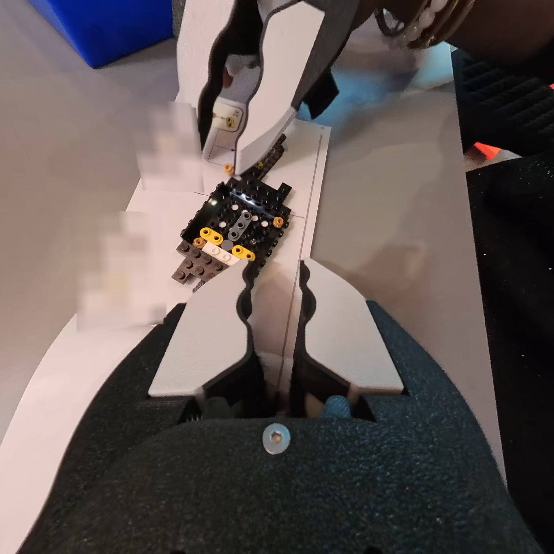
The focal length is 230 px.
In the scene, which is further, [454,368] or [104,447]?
[454,368]

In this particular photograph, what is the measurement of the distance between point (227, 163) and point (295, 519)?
0.191m

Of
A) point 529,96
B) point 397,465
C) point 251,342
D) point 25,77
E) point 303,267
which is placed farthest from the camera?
point 529,96

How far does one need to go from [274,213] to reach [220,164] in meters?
0.060

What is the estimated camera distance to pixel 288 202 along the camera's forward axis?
0.175m

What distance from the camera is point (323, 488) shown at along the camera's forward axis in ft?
0.140

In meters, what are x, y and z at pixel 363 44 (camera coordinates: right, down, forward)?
(0.089, -0.239, 0.239)

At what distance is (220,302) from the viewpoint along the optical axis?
0.094 meters

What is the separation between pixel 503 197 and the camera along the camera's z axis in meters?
0.213

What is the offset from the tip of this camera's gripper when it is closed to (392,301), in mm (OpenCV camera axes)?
(81, 25, 19)

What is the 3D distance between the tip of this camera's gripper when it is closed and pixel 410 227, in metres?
0.117

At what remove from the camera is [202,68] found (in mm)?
132

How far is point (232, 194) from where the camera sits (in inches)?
6.40

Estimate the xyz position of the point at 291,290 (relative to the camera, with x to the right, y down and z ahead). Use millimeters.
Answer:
(10, 9, 156)

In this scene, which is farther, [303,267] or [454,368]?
[454,368]

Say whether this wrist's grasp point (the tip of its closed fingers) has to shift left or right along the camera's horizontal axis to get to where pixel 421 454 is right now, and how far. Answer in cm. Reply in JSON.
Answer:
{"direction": "right", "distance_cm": 2.9}

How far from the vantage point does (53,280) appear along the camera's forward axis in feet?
0.460

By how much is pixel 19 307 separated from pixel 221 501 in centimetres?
16.8

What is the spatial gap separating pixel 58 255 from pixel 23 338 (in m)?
0.050

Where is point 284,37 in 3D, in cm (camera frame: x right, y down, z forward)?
(0.4, -12.5, 12.1)

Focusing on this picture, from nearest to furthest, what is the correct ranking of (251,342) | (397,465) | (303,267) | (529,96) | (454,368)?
1. (397,465)
2. (251,342)
3. (303,267)
4. (454,368)
5. (529,96)

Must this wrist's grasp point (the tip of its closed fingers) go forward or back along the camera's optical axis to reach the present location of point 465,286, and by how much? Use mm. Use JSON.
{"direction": "forward", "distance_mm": 29}

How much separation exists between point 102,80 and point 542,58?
382mm

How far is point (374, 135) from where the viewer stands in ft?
0.679

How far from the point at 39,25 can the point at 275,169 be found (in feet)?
0.769

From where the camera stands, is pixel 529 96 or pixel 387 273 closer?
pixel 387 273

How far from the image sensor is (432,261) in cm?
17.7
